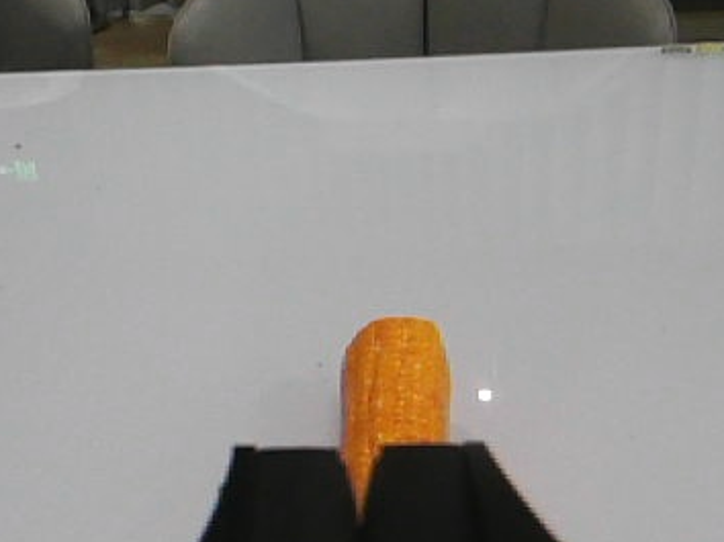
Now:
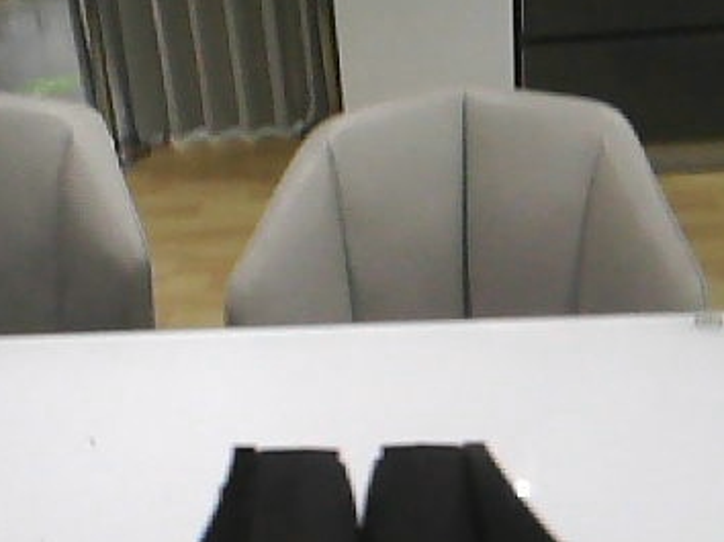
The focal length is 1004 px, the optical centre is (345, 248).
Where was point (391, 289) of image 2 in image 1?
[347, 44]
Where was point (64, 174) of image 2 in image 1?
out of view
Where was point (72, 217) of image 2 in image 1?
out of view
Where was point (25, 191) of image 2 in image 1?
out of view
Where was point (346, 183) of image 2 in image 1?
out of view
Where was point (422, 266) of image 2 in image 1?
[379, 20]
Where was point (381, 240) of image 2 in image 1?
out of view
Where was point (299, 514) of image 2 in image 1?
on the gripper
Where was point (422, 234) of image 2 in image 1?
out of view
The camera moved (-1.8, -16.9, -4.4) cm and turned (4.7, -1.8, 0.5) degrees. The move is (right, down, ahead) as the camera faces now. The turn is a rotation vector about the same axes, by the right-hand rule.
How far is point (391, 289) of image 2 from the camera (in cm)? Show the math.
Match in image 1: (347, 44)
Lens distortion: small
With the camera's turn undone = (347, 44) rotated by (-4.7, 1.8, -0.5) degrees = (377, 128)
Shift in y = 128 − 289 = -161 px
Pixels from centre = 128 − 248 = -120 px
Depth = (focal length × move down − pixels from centre × move ahead) / shift = (1004 × (-16.9) − (-120) × (-4.4)) / (-161) = (-16967.6 − 528) / (-161) = -17495.6 / (-161) = 108.7 cm
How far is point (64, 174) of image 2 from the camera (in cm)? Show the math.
Match in image 1: out of view, so can't triangulate
Depth ≈ 120.8 cm
